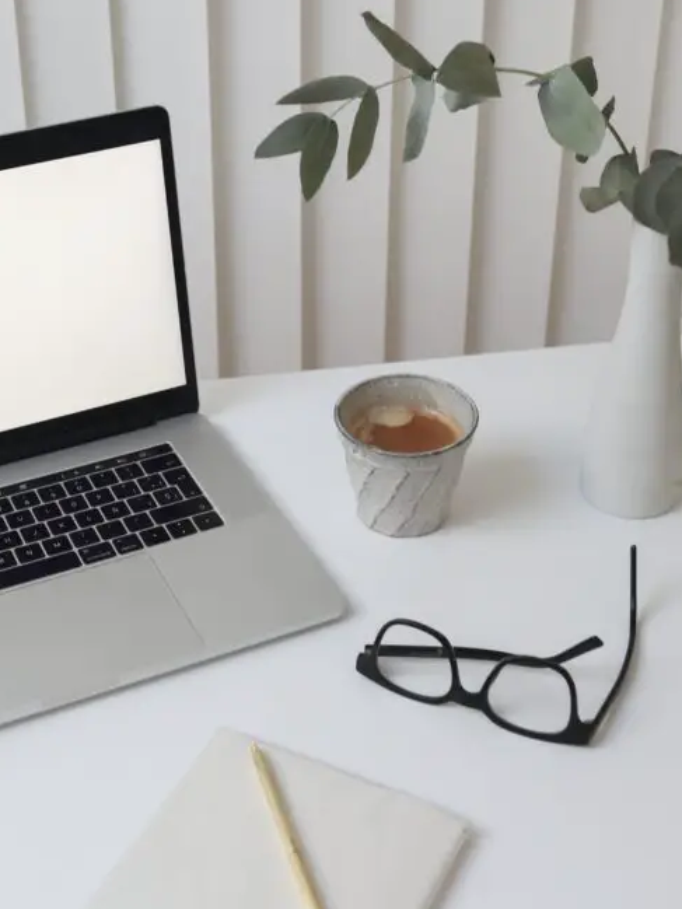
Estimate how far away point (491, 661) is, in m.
0.87
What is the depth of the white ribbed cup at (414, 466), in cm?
98.2
